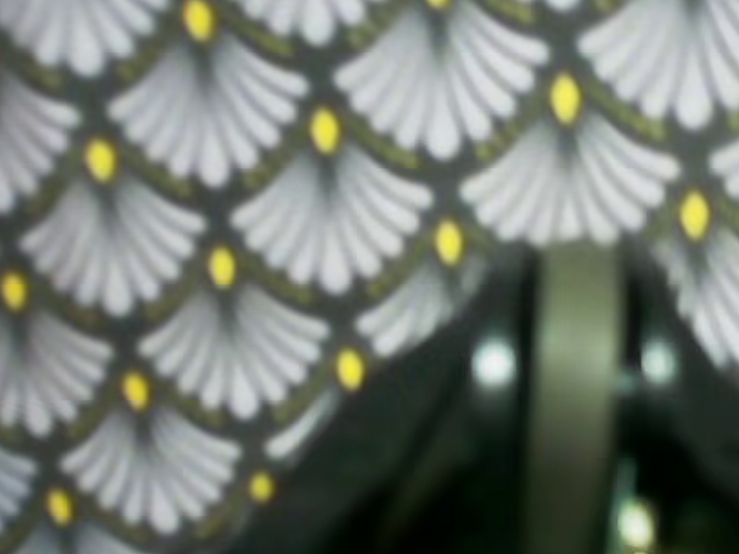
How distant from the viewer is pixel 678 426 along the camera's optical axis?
86mm

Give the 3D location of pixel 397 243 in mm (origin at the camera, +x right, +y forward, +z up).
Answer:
(5, 159, 5)

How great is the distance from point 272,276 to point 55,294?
38mm

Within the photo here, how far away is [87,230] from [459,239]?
0.062 metres

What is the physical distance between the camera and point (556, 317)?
3.86 inches

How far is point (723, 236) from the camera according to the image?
0.469 ft

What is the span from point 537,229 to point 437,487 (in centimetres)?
7.0

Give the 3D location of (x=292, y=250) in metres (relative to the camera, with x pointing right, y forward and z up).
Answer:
(-0.011, 0.164, 0.004)

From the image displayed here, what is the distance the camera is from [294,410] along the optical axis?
0.167 meters

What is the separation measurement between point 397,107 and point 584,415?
74 mm

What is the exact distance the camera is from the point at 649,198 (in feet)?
0.479

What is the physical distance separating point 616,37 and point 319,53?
4.6 centimetres

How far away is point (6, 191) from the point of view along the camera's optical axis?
0.581 feet

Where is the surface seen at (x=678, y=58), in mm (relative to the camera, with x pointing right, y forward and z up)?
(46, 142, 32)

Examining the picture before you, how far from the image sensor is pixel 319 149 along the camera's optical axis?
16.1 cm

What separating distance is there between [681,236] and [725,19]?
0.105 ft

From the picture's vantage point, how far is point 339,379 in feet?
0.539

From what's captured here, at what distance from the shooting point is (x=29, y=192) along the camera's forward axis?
0.577ft
